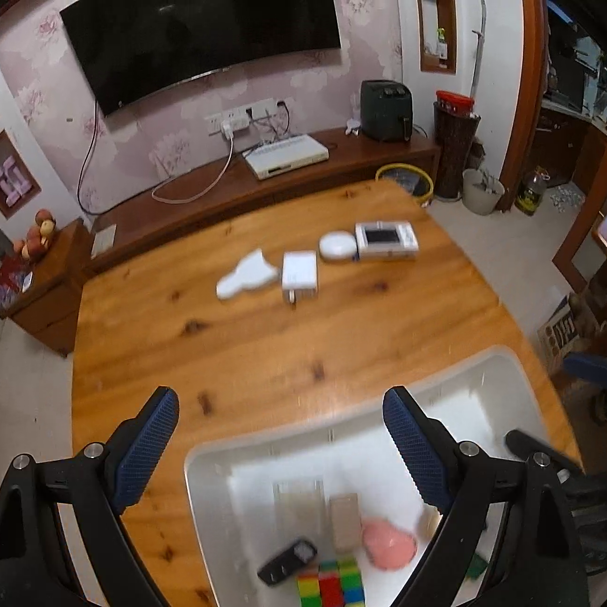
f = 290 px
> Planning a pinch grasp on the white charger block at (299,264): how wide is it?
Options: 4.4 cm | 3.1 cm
4.4 cm
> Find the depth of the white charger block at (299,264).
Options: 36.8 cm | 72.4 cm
36.8 cm
